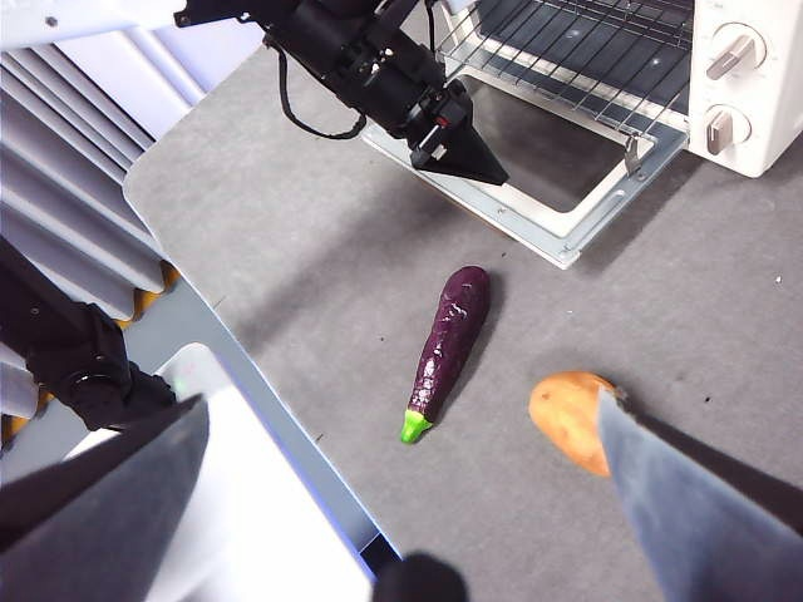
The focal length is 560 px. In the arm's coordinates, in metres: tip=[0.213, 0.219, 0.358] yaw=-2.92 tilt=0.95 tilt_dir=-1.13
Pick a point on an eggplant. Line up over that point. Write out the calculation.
Eggplant: at (451, 327)
Where the gripper would land: (546, 568)
Error right in the image ≈ -0.056 m
Error up in the image ≈ 0.186 m
Image right, in the arm's axes = (cos(yaw), sin(yaw)) = (cos(-2.92), sin(-2.92)) = (-0.976, -0.220)
Image up, in the arm's axes = (-sin(yaw), cos(yaw)) = (0.220, -0.976)
Move = error right × image right + error up × image up = -0.056 × (-0.976, -0.220) + 0.186 × (0.220, -0.976) = (0.096, -0.169) m
Goal = tip + move = (0.213, 0.219) + (0.096, -0.169) = (0.309, 0.050) m
Distance to move = √(0.096² + (-0.169)²) = 0.194 m
Lined up already (within 0.02 m)? 0.194 ≥ 0.02, so no
